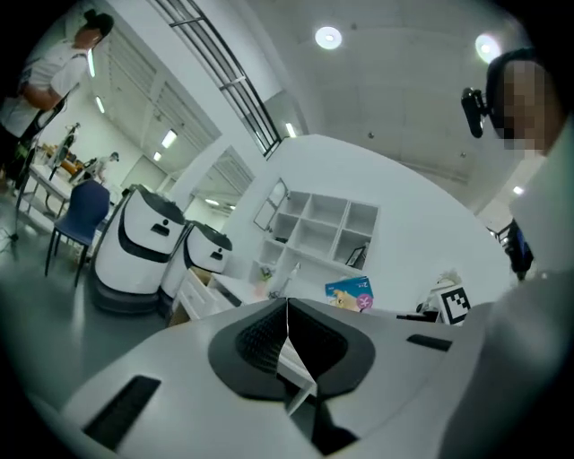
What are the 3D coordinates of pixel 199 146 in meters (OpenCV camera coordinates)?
(-1.941, -1.938, 2.487)

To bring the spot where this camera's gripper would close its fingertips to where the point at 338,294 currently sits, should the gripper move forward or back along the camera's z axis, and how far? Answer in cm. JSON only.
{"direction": "forward", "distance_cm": 10.9}

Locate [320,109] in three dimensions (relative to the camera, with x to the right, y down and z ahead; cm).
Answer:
(109.0, -372.3, 323.9)

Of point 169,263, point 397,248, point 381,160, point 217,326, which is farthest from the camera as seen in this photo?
point 381,160

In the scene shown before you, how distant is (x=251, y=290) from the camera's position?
1.09 meters

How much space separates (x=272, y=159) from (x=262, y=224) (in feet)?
6.25

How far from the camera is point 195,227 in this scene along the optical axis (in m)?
1.31

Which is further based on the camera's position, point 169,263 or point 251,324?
point 169,263

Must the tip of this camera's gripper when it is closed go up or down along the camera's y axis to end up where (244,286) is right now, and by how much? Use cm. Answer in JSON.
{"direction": "down", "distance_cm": 43.6}

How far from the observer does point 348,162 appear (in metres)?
1.75

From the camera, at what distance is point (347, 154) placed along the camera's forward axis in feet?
6.01

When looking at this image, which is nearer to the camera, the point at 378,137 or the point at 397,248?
the point at 397,248

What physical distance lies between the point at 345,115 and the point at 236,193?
4.17 meters

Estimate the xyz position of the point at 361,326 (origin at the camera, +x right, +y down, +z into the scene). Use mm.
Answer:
(44, 55, 62)

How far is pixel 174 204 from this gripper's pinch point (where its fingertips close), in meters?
1.26

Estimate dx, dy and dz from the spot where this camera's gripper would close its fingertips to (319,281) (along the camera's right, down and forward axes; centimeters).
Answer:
(31.9, 41.4, 109.9)

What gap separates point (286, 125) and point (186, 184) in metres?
3.62

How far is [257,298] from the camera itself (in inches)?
38.93

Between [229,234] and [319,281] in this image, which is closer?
[319,281]

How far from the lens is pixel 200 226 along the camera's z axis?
1.33 meters

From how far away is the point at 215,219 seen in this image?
6016 millimetres

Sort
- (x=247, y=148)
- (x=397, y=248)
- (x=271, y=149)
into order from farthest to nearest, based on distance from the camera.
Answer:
(x=271, y=149)
(x=247, y=148)
(x=397, y=248)

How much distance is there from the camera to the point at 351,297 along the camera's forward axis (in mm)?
208

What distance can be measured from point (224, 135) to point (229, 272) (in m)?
2.02

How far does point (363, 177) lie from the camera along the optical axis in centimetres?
152.5

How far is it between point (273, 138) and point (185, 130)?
2.00m

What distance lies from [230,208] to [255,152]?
10.985ft
